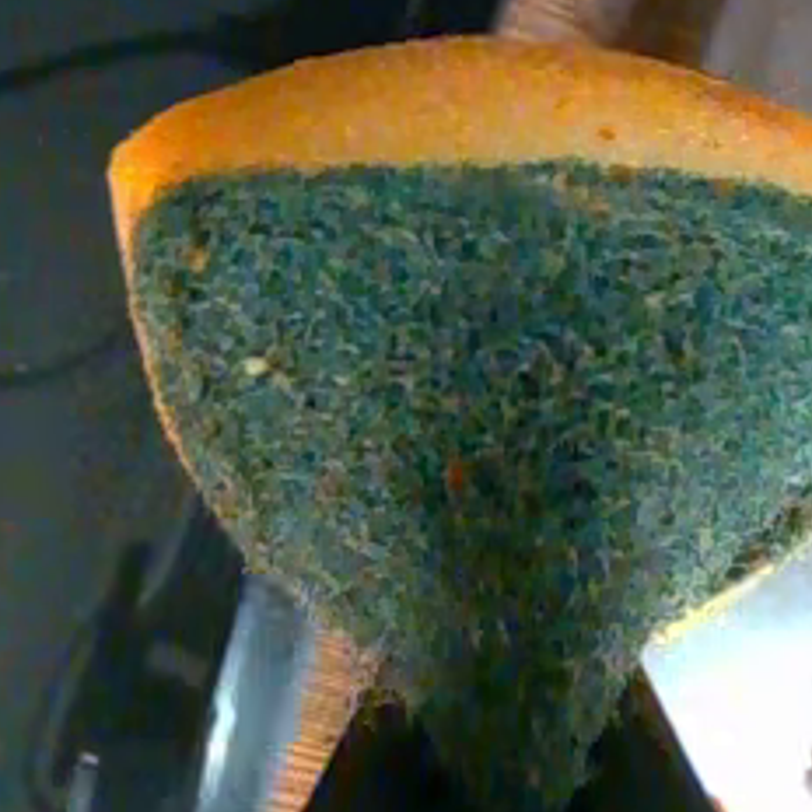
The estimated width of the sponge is 5 cm.
